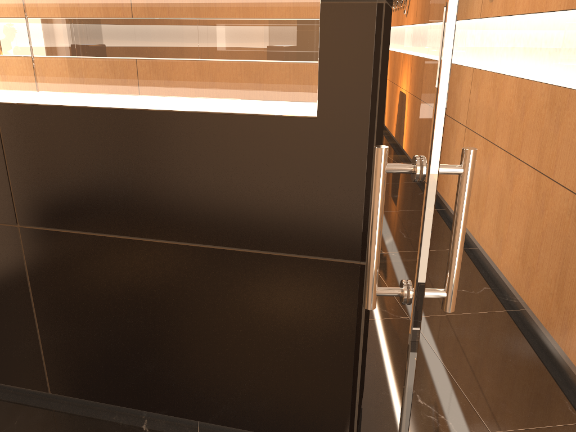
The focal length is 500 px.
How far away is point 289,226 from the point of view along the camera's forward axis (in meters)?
1.84

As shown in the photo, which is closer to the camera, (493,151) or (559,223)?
(559,223)

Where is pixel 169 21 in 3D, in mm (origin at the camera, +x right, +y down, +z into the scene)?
(-404, -660, 1695)

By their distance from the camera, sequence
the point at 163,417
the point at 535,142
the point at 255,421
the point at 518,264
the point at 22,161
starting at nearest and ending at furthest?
1. the point at 22,161
2. the point at 255,421
3. the point at 163,417
4. the point at 535,142
5. the point at 518,264

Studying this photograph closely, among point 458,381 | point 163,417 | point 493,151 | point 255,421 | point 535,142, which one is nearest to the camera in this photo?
point 255,421

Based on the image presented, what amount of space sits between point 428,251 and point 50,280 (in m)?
1.87

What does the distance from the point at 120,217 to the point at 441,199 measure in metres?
4.24

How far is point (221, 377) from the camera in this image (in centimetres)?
215

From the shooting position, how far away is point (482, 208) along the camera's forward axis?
405cm

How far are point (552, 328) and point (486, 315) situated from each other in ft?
1.49

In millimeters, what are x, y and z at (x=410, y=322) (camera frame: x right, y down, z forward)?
(221, 192, 902)

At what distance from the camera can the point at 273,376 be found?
2.08 meters

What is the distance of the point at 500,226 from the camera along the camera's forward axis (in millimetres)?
3661

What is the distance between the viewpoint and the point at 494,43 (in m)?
3.90

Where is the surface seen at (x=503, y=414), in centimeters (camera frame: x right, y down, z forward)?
(104, 96, 241)

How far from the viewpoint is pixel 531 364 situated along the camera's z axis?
9.10 feet

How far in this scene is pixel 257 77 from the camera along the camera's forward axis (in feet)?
5.54

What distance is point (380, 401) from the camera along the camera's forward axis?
4.05ft

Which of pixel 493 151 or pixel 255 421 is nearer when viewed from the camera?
pixel 255 421

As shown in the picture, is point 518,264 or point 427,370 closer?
point 427,370

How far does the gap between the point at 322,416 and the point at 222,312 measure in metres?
0.61

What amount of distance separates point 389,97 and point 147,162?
1.04m

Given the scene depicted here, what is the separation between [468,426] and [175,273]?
5.02 feet
